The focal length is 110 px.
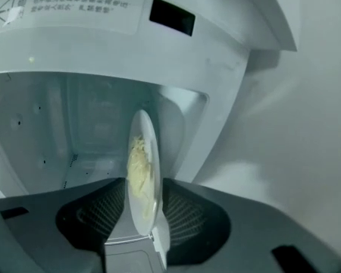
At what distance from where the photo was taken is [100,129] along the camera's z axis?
294 mm

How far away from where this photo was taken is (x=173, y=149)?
107 millimetres

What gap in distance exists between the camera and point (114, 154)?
34.9cm

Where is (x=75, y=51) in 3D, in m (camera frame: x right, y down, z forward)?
(-0.036, -0.034, 0.028)

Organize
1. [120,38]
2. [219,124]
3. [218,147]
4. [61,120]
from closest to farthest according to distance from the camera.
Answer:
[120,38] < [219,124] < [218,147] < [61,120]

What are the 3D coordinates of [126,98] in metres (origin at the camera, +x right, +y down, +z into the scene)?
(-0.108, -0.097, 0.264)

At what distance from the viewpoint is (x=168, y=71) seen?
0.050m

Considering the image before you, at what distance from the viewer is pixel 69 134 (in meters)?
0.256

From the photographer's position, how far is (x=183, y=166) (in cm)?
10.3

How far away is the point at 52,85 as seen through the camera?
0.146 metres

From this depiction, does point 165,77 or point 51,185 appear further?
point 51,185

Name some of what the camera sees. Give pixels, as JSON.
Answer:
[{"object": "microwave", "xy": [77, 22]}]

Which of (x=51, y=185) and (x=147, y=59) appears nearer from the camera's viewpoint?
(x=147, y=59)

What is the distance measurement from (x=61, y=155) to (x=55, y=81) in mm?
203

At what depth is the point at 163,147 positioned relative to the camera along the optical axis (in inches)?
4.73

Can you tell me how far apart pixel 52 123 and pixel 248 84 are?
13.67 inches

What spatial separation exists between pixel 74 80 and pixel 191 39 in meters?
0.291

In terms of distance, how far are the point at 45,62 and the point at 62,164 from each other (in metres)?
0.343
